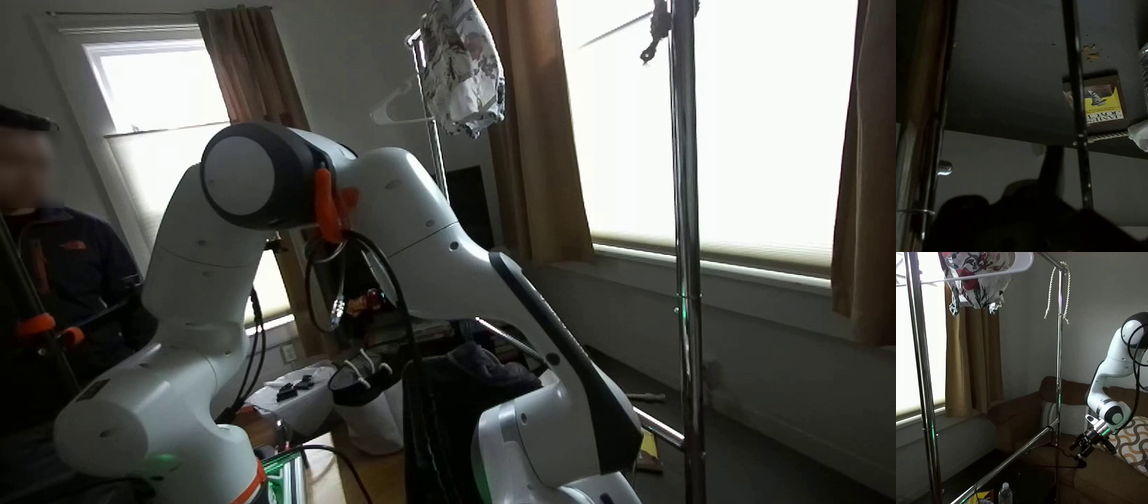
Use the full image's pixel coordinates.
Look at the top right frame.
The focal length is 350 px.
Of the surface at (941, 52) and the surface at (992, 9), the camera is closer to the surface at (941, 52).
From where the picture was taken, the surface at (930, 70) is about 9.6 inches away.
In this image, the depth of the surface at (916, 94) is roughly 9.2 inches.
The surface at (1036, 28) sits 19.3 inches from the camera.
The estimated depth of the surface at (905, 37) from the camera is 20.7 inches.
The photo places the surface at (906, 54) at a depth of 22.1 inches.
